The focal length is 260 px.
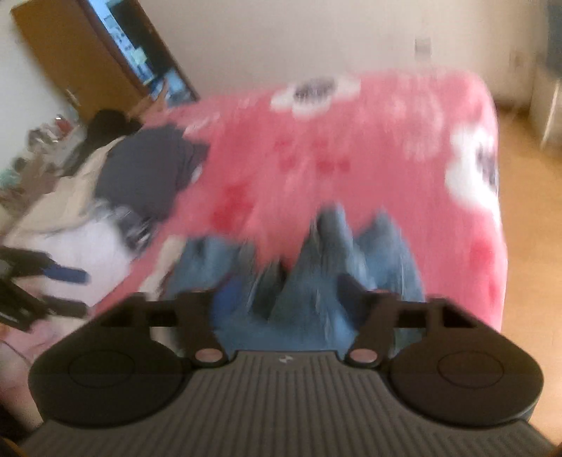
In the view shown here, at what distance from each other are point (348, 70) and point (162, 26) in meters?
1.305

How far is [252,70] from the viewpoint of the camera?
58.45 inches

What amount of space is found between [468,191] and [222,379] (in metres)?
0.399

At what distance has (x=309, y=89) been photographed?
0.644 meters

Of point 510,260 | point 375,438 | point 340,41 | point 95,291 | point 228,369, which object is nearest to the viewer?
point 375,438

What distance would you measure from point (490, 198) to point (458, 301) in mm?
173

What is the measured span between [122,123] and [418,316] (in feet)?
4.199

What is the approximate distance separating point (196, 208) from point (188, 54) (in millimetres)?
1572

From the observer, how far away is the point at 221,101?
2.733 feet

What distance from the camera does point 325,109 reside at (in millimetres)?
560

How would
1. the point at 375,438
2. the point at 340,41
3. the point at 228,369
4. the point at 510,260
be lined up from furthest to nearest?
1. the point at 340,41
2. the point at 510,260
3. the point at 228,369
4. the point at 375,438

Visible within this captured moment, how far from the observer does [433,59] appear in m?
0.993

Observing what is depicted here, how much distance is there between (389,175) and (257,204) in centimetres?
23.3

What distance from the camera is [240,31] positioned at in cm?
122.8

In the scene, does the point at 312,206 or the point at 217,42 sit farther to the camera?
the point at 217,42

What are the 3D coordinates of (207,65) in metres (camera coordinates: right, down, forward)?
(-0.554, -1.105, 1.537)

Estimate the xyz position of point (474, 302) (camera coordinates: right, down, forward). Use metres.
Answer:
(0.225, 0.094, 0.246)

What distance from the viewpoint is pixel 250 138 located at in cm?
61.0

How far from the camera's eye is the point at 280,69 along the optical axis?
4.637ft

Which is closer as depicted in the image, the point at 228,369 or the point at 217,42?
the point at 228,369

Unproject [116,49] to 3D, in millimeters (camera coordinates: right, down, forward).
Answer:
(-1512, -1556, 1578)

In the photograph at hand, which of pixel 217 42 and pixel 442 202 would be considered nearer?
pixel 442 202

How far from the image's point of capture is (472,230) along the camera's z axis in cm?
29.0
